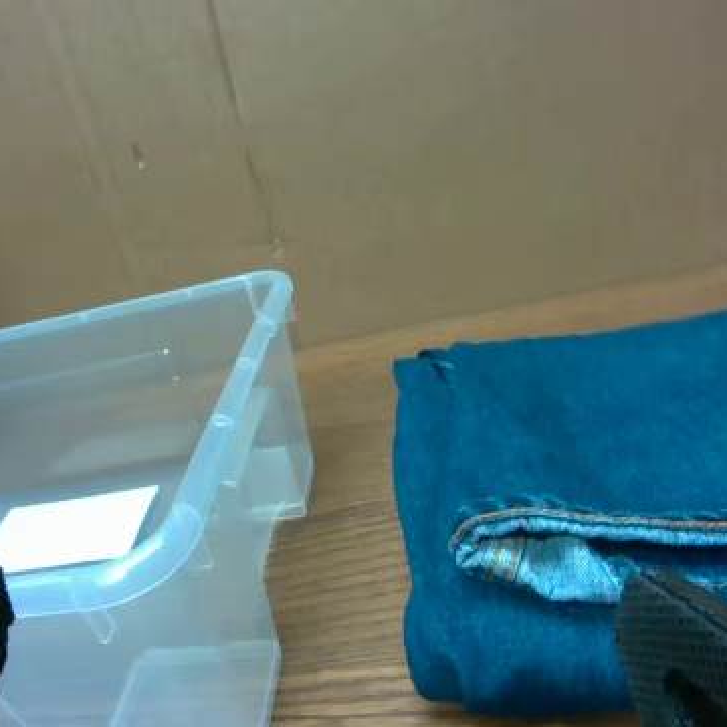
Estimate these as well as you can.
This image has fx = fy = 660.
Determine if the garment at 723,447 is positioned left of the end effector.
No.

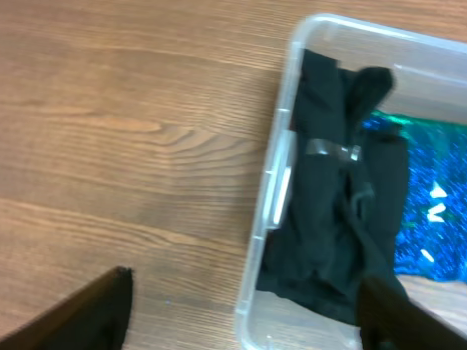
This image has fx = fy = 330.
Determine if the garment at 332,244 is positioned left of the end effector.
No.

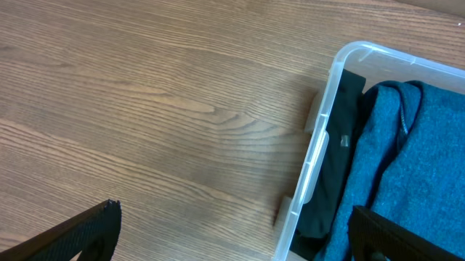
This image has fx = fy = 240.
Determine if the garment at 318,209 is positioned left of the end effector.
No.

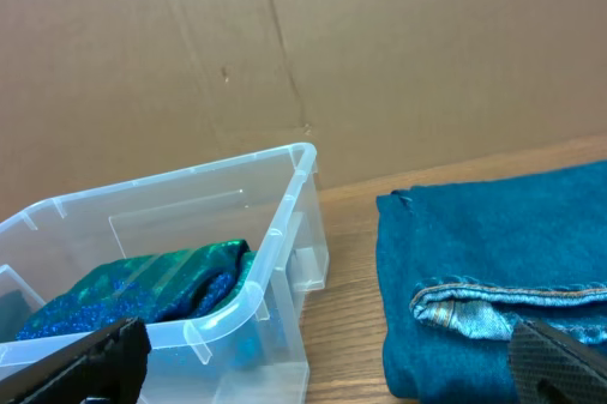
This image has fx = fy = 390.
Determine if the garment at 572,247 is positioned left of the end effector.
No.

